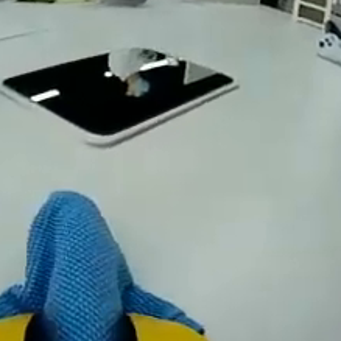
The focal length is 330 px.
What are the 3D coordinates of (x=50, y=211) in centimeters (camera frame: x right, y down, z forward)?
(-5.1, 1.8, 13.5)

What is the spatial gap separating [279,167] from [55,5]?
0.86 m

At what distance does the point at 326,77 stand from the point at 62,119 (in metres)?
0.50

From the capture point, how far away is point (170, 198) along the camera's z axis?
20.2cm

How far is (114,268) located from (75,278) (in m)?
0.02

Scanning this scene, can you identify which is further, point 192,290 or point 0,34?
point 0,34

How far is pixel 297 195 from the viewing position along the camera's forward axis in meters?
0.23

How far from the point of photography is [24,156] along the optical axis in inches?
8.33

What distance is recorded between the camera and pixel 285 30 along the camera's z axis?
0.97 meters

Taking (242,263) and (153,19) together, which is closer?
(242,263)

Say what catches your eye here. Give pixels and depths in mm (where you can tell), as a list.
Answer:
- mirror [117, 91]
- blue woven cleaning cloth [75, 307]: 98 mm

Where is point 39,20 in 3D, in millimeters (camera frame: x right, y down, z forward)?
(-265, -330, 622)

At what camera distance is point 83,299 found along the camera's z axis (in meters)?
0.10

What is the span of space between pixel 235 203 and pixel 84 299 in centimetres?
13.0

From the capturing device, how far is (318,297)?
157 millimetres

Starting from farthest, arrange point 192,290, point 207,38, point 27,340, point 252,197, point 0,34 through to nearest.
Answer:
1. point 207,38
2. point 0,34
3. point 252,197
4. point 192,290
5. point 27,340

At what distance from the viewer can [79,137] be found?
0.789 feet

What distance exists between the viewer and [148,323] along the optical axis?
0.317 ft
